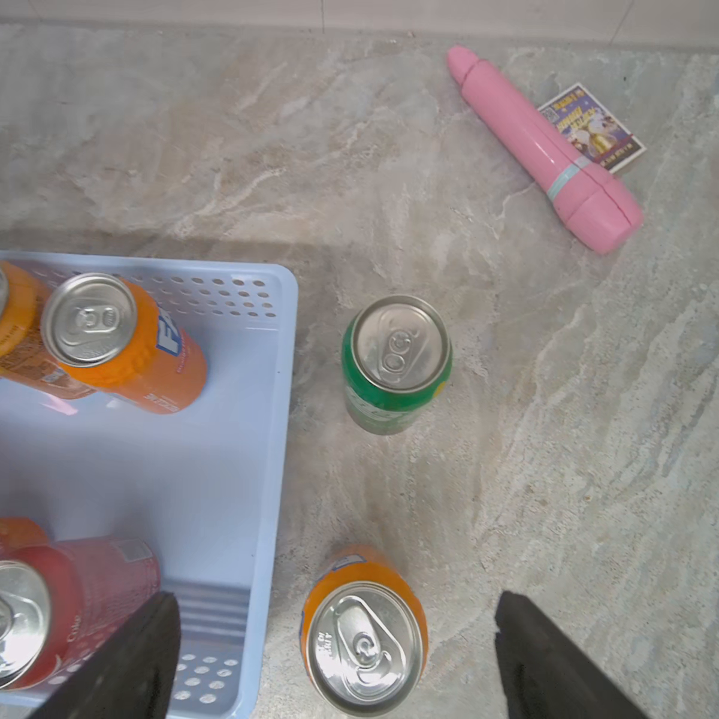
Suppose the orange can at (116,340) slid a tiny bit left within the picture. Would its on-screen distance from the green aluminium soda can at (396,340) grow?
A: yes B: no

A

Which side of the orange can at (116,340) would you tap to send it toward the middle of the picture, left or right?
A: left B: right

A

